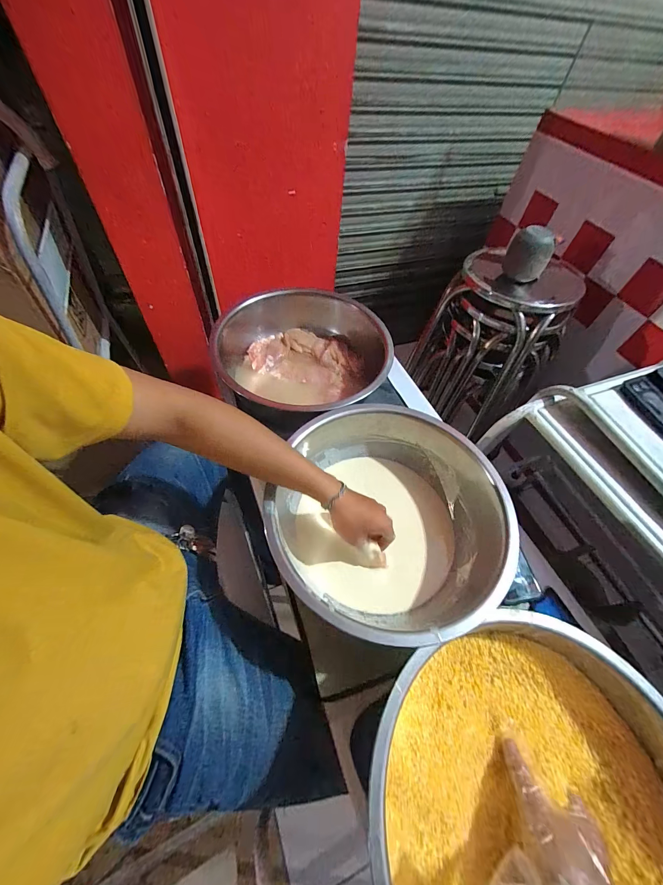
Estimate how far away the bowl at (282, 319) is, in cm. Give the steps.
Edge pixels: (209, 349), (393, 349)
Real size ≈ 39.7 cm
Size in pixels = 393 - 209 = 184 px
Focal length ≈ 320 px
Depth = focal length * real size / size in pixels = 320 * 39.7 / 184 = 69.0 cm
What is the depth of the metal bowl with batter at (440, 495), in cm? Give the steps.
Edge pixels: (264, 527), (518, 527)
Real size ≈ 41.1 cm
Size in pixels = 518 - 264 = 254 px
Depth = focal length * real size / size in pixels = 320 * 41.1 / 254 = 51.8 cm
